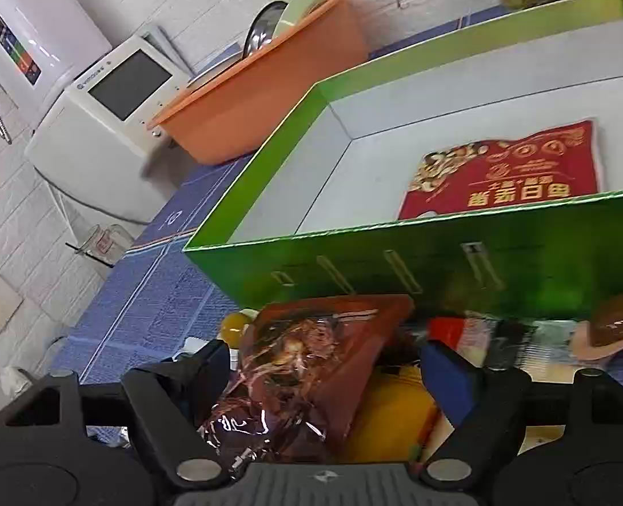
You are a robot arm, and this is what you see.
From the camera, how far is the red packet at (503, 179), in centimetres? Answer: 21.4 centimetres
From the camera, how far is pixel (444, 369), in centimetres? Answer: 10.2 centimetres
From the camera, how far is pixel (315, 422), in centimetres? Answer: 13.3 centimetres
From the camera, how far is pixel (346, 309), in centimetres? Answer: 18.3 centimetres
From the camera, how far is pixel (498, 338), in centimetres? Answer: 15.5 centimetres
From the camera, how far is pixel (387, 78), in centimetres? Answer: 32.5 centimetres
